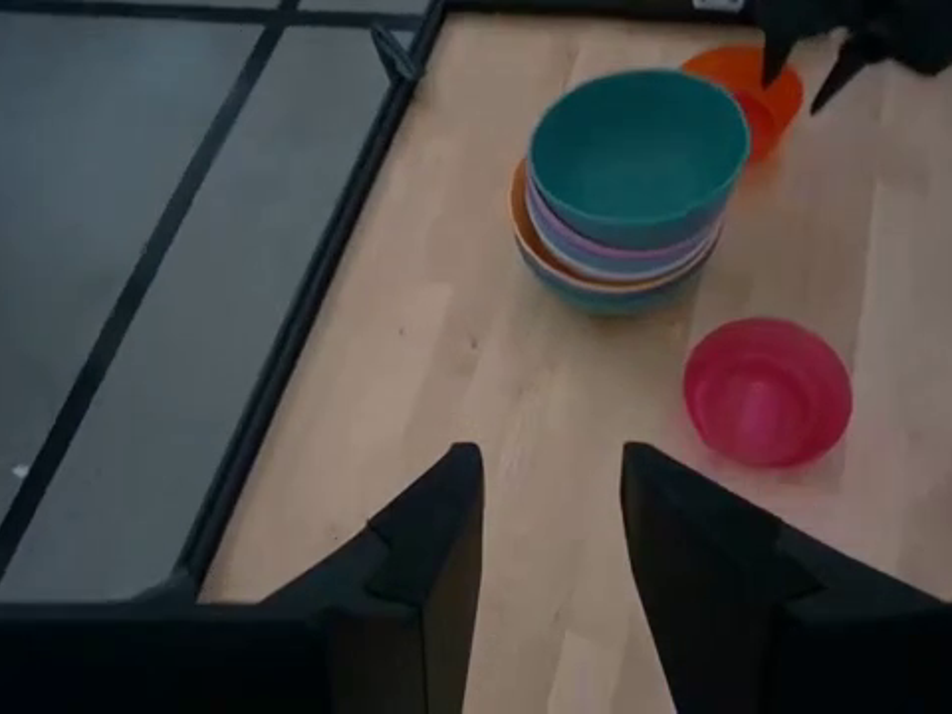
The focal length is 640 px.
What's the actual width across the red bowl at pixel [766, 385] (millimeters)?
Approximately 117 mm
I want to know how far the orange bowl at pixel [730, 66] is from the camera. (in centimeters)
Approximately 61.2 cm
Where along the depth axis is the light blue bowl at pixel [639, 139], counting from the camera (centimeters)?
Approximately 49.7 cm
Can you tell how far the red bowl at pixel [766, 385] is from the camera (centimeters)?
Approximately 51.6 cm
